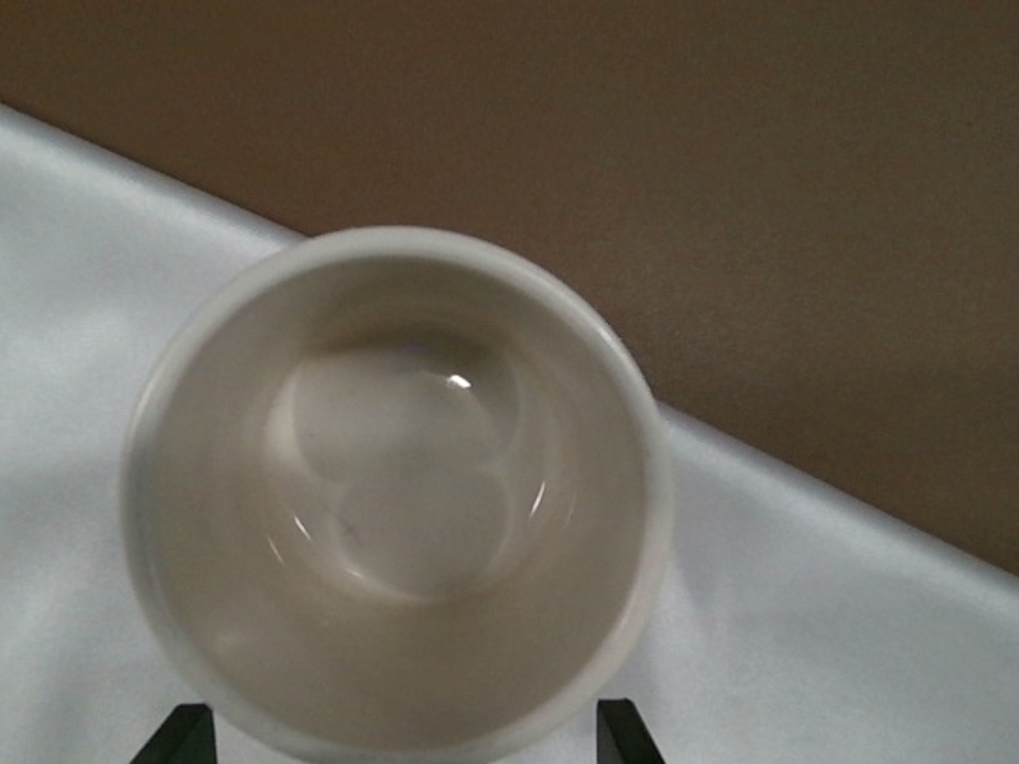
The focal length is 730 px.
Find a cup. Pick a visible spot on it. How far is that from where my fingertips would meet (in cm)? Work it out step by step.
Where the fingertips would meet: at (406, 718), depth ≈ 16.4 cm
Cup: at (398, 487), depth ≈ 20.6 cm
Ahead = object depth − fingertip depth = 20.6 − 16.4 = 4.2 cm
Right of the fingertips ≈ -0.5 cm
Down from the fingertips ≈ -5.0 cm
Total distance = √(ahead² + right² + down²) = √(4.2² + (-0.5)² + (-5.0)²) = 6.5 cm
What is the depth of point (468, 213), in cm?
20.7
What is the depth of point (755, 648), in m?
0.21
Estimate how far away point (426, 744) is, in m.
0.13
